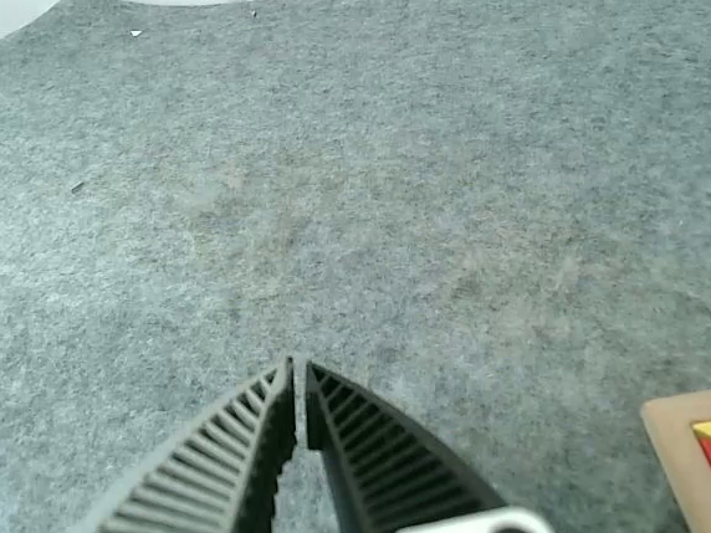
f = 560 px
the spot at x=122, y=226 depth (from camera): 30cm
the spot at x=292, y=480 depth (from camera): 19cm
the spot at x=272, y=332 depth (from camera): 24cm
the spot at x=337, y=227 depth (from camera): 27cm
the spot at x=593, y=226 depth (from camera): 24cm
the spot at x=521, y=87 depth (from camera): 31cm
